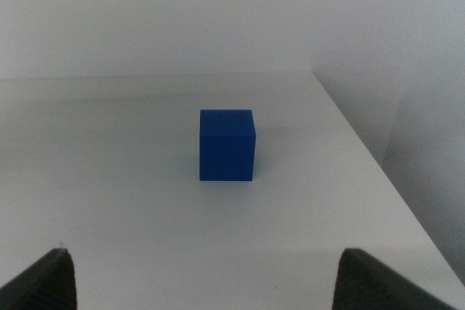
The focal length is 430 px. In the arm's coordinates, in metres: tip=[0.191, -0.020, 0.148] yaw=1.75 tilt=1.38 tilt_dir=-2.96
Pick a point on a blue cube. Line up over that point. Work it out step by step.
Blue cube: pixel (227, 133)
Going straight down, the gripper lands: below the picture
Gap right in the picture ≈ 0.030 m
Gap up in the picture ≈ 0.247 m
Picture right, in the arm's axes = (cos(yaw), sin(yaw)) = (cos(1.75), sin(1.75)) = (-0.178, 0.984)
Picture up, in the arm's axes = (-sin(yaw), cos(yaw)) = (-0.984, -0.178)
Move = gap right * picture right + gap up * picture up = 0.030 * (-0.178, 0.984) + 0.247 * (-0.984, -0.178) = (-0.248, -0.014) m
Goal = tip + move = (0.191, -0.020) + (-0.248, -0.014) = (-0.057, -0.034) m
Distance to move = sqrt((-0.248)^2 + (-0.014)^2) = 0.248 m
Lined up already (within 0.02 m)? 0.248 >= 0.02, so no
